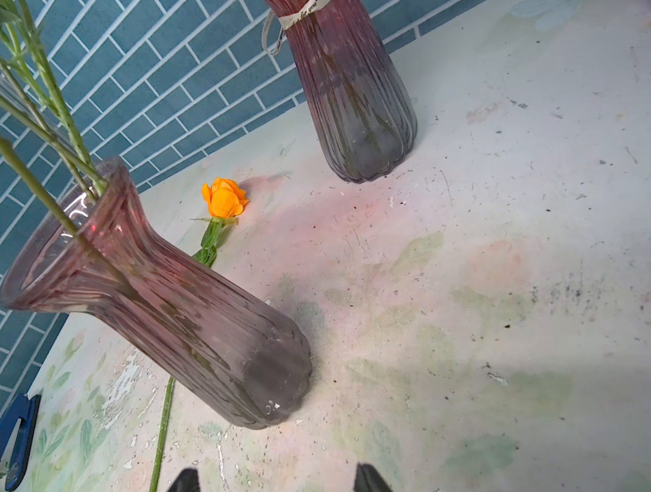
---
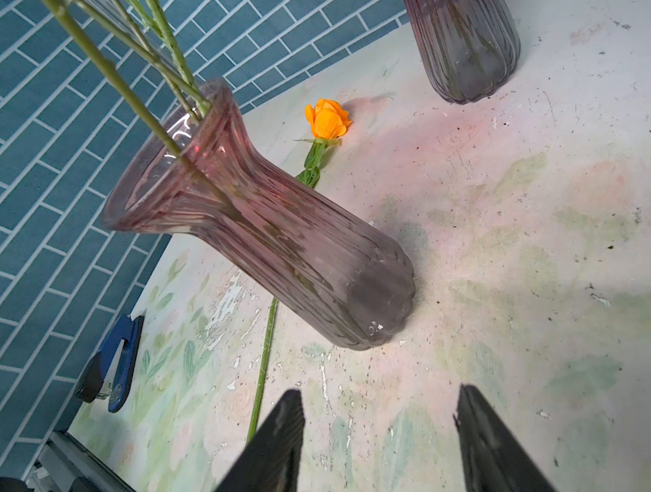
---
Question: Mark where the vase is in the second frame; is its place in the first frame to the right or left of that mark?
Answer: left

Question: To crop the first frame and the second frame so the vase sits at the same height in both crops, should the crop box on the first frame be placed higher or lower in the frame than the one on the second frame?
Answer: lower

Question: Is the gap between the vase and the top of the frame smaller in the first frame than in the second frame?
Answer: no

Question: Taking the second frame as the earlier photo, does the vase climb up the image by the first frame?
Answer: no

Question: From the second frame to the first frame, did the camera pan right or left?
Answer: right

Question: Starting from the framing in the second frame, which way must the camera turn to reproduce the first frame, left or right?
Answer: right

